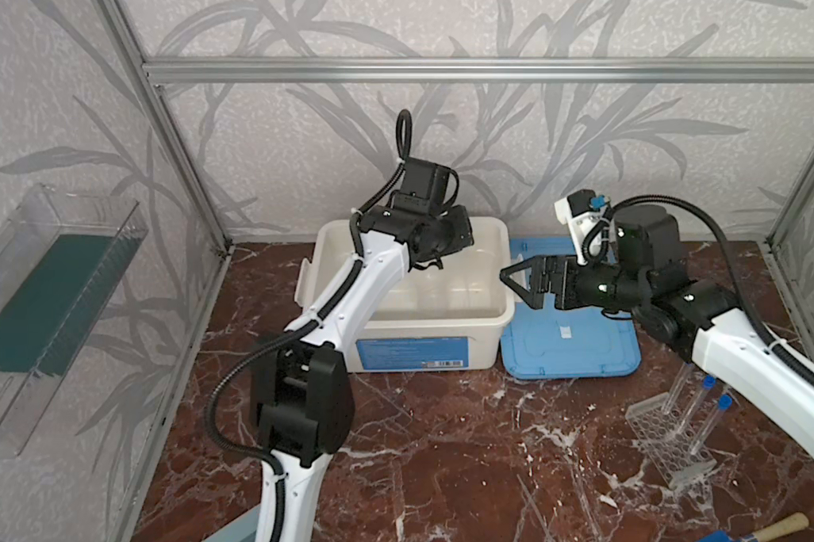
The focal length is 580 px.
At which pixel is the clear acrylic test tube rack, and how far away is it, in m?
(675, 440), 0.943 m
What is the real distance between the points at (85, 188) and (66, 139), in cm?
7.7
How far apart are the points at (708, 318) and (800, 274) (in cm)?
78.8
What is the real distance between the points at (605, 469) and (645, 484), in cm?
6.3
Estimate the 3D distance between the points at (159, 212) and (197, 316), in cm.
22.4
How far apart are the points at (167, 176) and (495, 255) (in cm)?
62.8
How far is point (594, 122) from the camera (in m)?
1.07
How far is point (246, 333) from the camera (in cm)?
108.4
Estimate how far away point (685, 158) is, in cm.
114.1
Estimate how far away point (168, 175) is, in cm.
109.2
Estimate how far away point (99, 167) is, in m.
0.89
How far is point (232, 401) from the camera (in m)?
0.99
